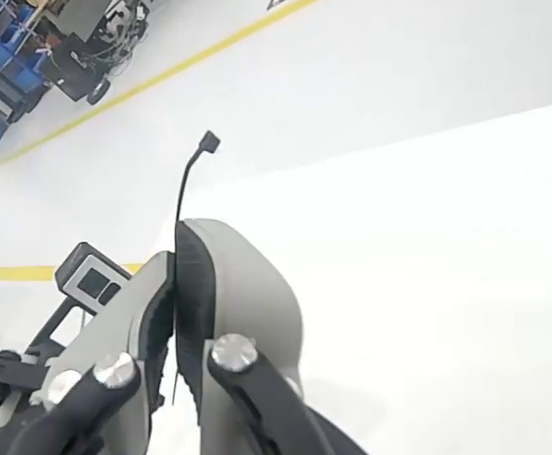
The depth at the spot at x=387, y=36 is 176.1 centimetres.
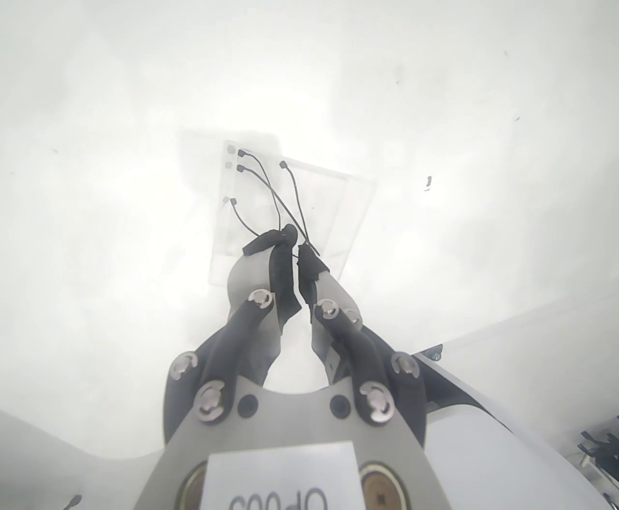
The depth at the spot at x=506, y=371 is 149.8 centimetres.
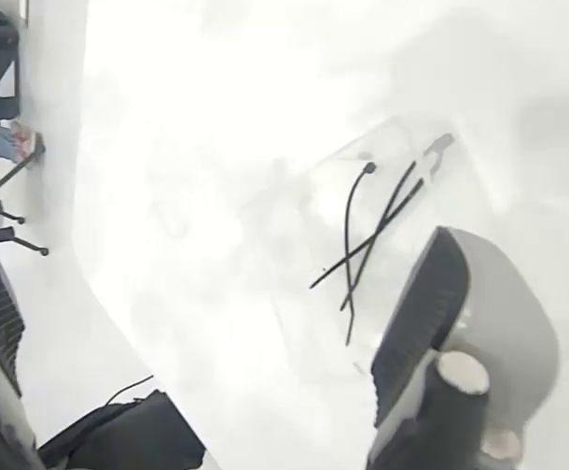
The depth at the spot at x=467, y=112 is 17.7 centimetres.
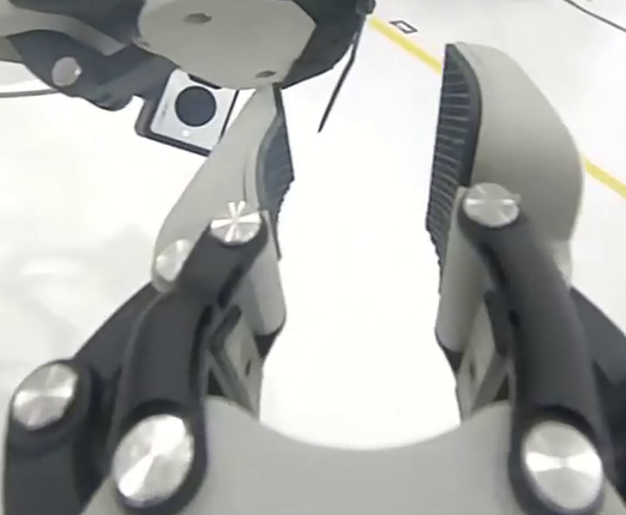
The depth at the spot at x=173, y=24 is 11.4 centimetres.
